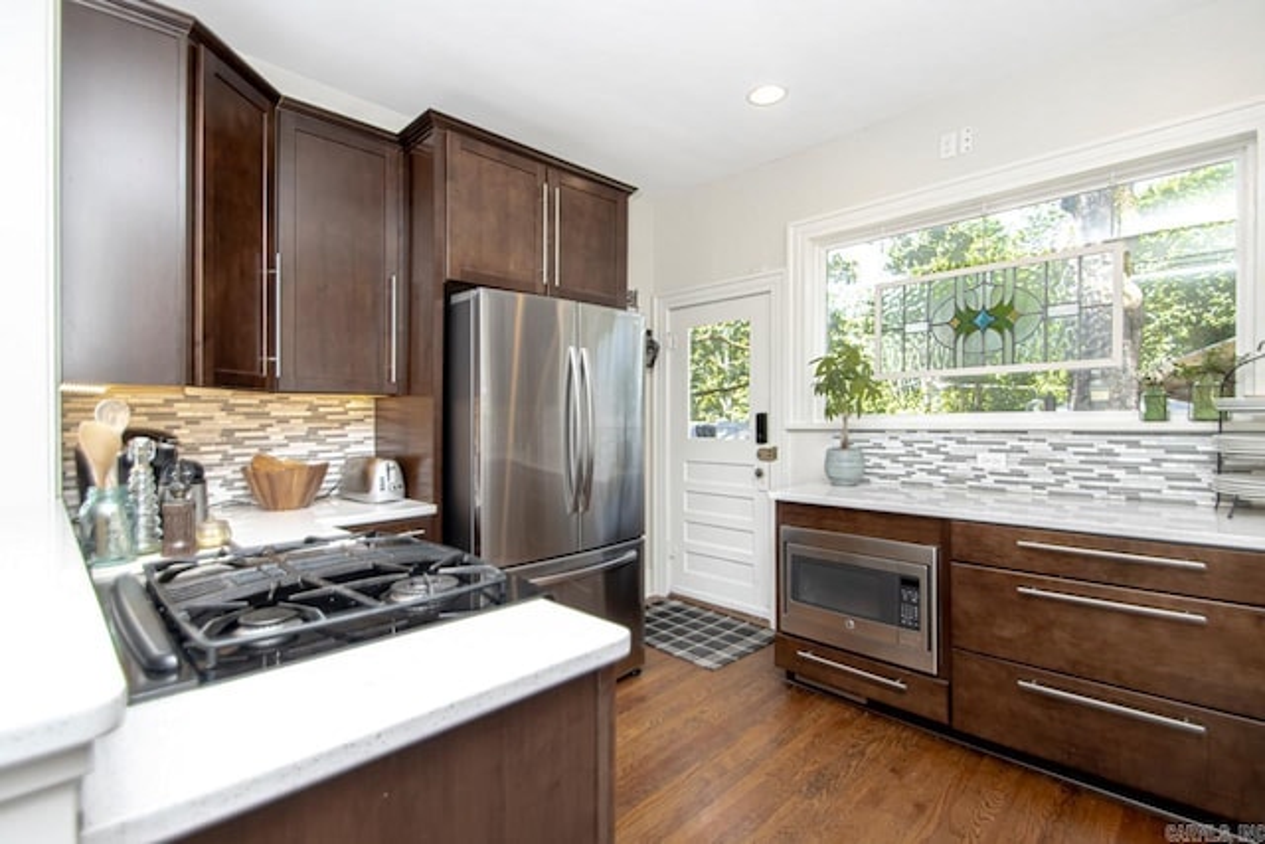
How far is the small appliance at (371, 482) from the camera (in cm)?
242.4
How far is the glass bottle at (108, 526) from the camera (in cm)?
122.9
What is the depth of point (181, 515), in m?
1.391
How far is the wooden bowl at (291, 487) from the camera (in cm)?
225.4
